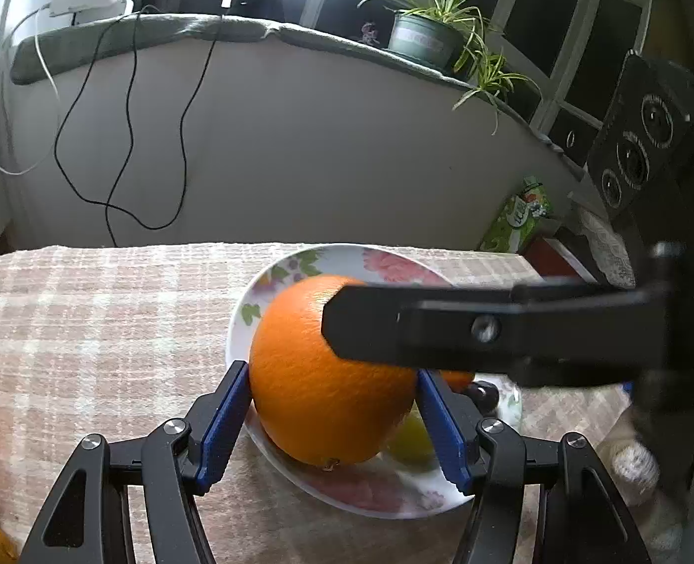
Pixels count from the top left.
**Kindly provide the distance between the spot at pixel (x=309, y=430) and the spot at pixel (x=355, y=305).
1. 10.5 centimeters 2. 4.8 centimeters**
2

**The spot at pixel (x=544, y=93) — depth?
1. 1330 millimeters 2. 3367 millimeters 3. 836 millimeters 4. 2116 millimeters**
1

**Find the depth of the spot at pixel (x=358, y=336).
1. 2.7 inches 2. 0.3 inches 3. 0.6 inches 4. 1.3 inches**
1

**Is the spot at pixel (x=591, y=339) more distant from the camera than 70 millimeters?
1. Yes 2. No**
2

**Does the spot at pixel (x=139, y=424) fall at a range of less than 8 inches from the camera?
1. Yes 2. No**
1

